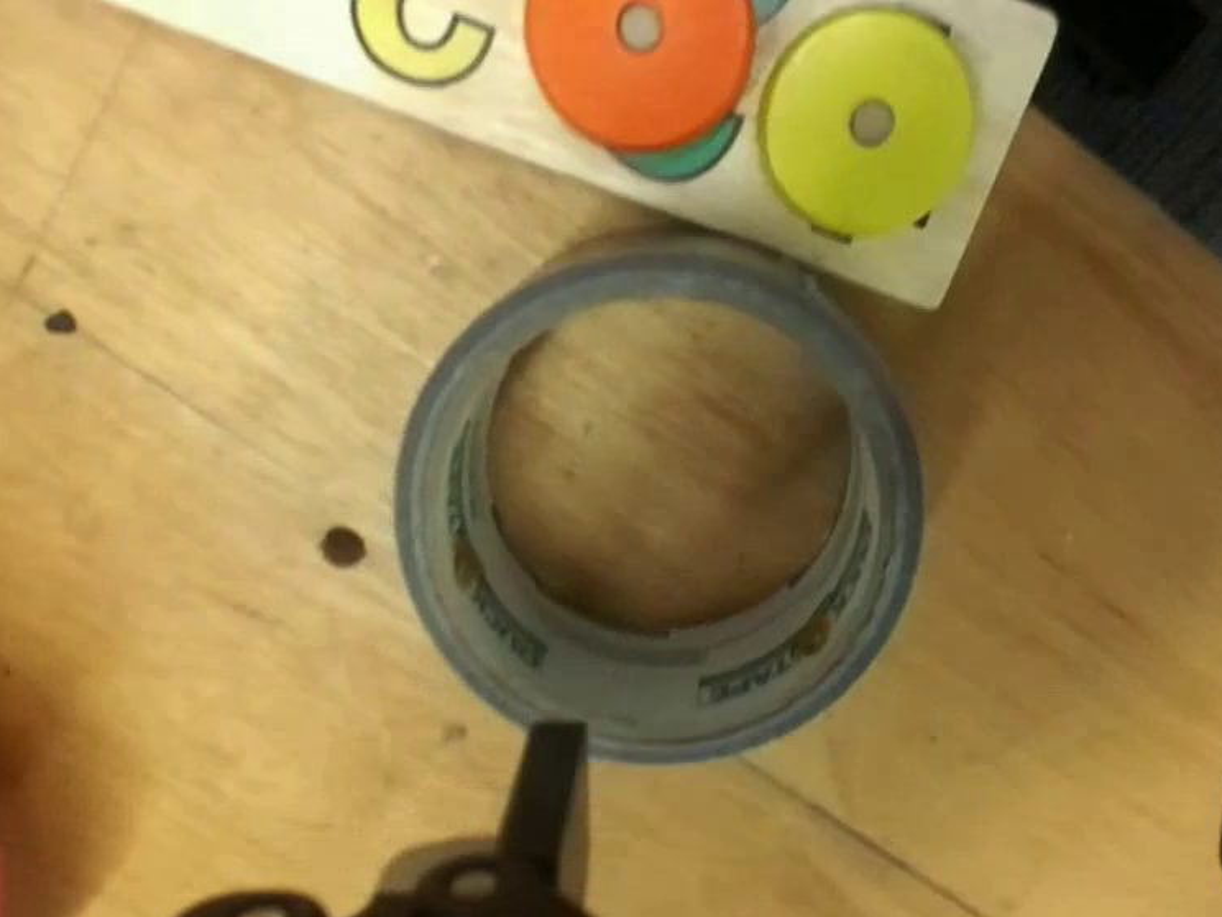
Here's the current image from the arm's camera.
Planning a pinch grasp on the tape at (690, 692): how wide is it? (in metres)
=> 0.09 meters.
